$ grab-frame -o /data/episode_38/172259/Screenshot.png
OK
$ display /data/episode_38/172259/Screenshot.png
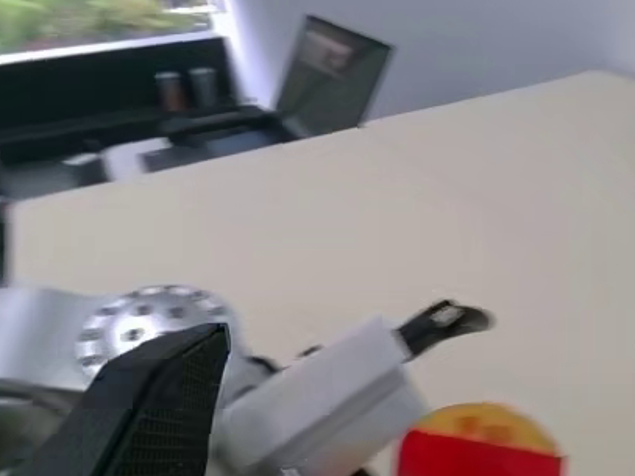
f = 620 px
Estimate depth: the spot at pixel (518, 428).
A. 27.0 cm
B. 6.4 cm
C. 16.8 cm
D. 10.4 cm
D
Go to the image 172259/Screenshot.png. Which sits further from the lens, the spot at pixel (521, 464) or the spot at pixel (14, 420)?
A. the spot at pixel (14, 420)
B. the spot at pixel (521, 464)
A
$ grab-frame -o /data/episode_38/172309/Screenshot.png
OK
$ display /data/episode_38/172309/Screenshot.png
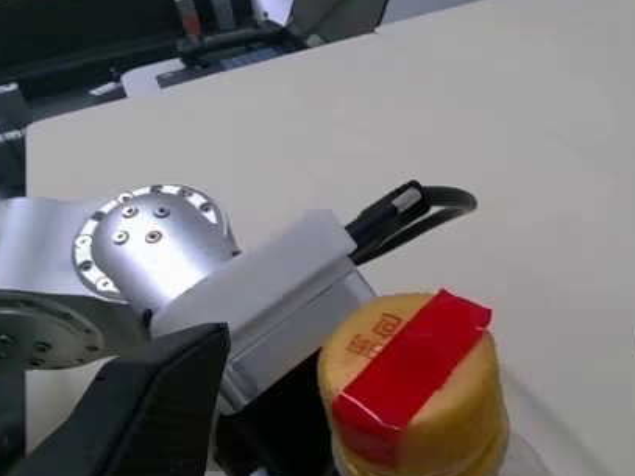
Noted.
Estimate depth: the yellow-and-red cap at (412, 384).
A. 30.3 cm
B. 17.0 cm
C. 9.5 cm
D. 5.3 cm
C
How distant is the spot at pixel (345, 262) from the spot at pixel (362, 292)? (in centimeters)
0.8 cm
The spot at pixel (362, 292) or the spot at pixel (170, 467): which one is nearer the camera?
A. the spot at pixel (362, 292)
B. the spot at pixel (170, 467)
B
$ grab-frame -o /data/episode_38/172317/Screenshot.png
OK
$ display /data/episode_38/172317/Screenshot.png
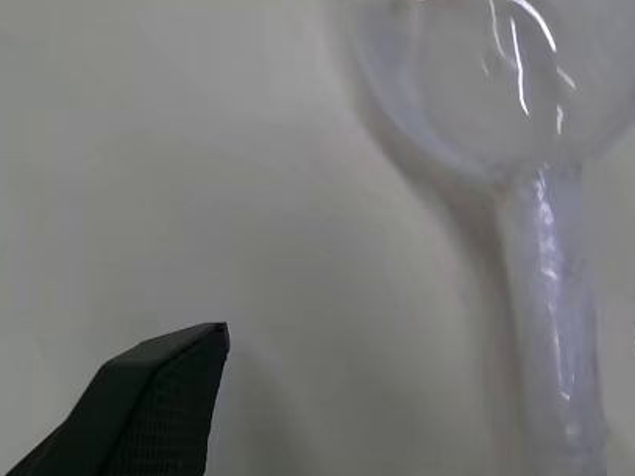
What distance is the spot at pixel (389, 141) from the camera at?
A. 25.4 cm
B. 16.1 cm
B
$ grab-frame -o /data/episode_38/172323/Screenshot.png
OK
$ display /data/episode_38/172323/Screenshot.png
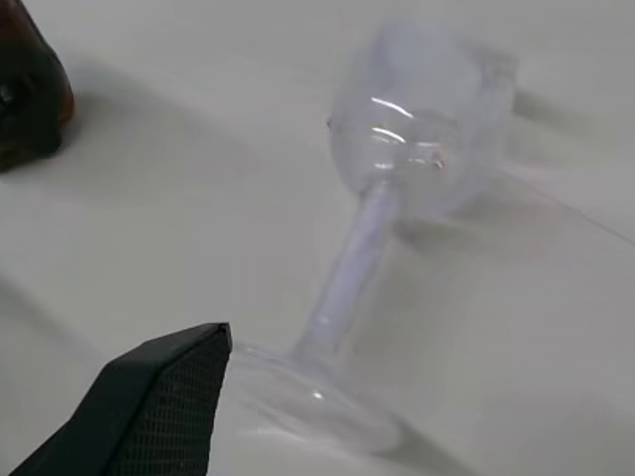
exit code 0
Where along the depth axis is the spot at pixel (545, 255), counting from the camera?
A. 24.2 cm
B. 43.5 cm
A
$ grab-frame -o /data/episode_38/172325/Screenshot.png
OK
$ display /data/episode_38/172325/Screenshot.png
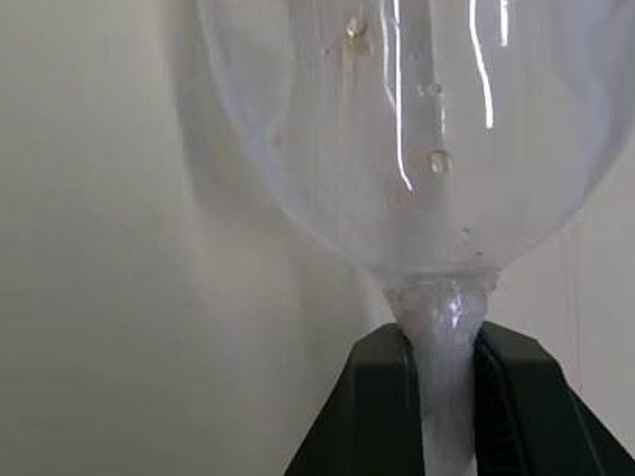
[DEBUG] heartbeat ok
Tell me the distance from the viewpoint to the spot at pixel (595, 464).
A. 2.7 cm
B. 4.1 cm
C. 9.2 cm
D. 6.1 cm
D
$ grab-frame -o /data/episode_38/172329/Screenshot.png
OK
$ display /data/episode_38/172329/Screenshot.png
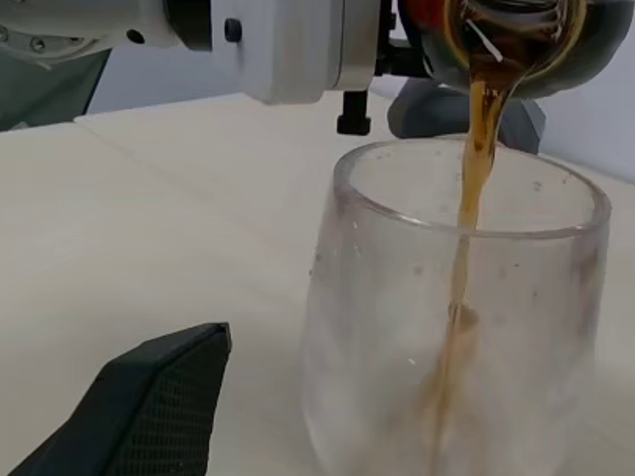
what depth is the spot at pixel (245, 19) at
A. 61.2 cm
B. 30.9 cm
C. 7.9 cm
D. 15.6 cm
D
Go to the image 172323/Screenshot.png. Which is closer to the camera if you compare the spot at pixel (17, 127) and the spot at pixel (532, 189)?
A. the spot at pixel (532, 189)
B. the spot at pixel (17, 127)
A
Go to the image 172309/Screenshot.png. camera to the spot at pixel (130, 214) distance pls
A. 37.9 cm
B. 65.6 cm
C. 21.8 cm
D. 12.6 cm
C
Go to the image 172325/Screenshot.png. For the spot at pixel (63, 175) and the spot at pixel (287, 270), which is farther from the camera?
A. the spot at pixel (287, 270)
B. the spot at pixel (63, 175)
A
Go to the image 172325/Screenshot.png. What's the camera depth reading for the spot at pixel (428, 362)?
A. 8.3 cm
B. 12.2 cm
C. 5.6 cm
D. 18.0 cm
A
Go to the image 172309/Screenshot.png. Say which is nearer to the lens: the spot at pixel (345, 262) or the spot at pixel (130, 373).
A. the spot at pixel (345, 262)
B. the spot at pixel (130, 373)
B
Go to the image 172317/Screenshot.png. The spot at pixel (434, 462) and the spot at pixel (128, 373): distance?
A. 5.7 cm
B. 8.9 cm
B
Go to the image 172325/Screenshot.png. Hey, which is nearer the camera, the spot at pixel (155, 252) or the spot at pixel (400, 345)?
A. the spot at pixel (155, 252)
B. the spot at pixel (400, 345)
B
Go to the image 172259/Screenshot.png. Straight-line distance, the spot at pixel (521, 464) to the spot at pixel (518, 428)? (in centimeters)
0.9 cm
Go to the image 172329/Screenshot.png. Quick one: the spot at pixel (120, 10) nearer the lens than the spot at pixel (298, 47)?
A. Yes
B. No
B
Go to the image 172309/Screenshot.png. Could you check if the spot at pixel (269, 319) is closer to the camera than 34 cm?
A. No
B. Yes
B
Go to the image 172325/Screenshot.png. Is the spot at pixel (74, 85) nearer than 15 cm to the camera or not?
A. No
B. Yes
B
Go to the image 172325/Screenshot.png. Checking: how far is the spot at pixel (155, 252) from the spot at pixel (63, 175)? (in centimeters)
1.8 cm
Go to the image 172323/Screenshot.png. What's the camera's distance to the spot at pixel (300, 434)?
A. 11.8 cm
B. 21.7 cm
B
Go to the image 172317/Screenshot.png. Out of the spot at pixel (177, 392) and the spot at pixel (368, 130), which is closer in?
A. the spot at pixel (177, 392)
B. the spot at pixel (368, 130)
A
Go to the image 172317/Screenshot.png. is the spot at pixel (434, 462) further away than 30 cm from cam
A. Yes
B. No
B
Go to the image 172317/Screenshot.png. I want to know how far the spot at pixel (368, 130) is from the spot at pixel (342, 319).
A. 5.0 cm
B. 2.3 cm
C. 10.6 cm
A
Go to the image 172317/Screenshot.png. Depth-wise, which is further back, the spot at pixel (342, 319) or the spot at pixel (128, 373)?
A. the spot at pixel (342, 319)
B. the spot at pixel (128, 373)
A
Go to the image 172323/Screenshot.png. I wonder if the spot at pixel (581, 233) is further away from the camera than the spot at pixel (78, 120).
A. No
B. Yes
A
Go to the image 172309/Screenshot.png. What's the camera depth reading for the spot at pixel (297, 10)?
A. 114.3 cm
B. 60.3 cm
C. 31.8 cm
A
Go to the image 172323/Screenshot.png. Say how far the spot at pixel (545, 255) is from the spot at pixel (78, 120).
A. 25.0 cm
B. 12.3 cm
A
